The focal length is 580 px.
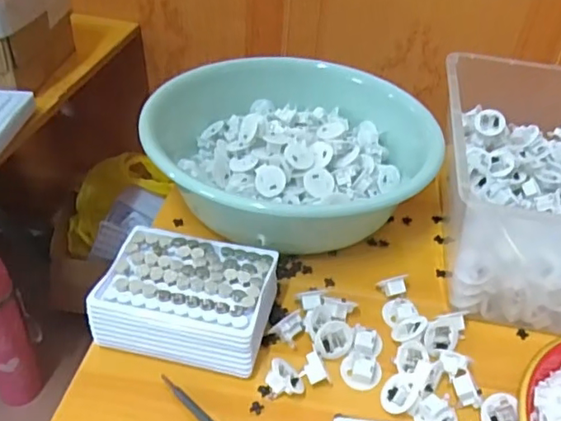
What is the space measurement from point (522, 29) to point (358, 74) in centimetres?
34.6

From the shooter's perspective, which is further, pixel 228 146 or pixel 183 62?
pixel 183 62

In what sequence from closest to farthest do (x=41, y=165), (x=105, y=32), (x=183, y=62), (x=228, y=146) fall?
(x=228, y=146), (x=105, y=32), (x=183, y=62), (x=41, y=165)

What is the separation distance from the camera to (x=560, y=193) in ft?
1.919

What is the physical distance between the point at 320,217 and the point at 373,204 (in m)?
0.058

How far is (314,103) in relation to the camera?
2.160 feet

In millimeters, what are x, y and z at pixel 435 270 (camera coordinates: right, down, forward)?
(149, 58, 552)

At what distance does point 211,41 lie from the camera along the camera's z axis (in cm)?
91.3

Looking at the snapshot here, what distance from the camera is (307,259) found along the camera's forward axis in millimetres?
550

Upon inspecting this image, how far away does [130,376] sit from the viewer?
441 millimetres

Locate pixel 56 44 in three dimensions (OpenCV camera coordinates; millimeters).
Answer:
(-290, -214, 757)

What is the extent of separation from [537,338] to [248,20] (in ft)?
2.042

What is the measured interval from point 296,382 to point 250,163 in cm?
24.3

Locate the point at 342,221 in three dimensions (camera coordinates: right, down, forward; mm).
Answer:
(59, 10, 540)

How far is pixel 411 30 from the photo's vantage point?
85.7 cm

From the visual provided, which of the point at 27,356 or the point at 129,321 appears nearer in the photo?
the point at 129,321

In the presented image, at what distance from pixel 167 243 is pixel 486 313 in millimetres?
285

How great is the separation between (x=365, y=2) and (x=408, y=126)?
331 mm

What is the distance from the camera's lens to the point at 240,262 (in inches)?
18.66

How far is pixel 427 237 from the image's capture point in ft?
1.920

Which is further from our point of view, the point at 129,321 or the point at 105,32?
the point at 105,32

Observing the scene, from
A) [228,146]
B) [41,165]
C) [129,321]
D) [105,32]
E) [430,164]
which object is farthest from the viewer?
[41,165]

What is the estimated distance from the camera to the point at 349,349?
469 mm
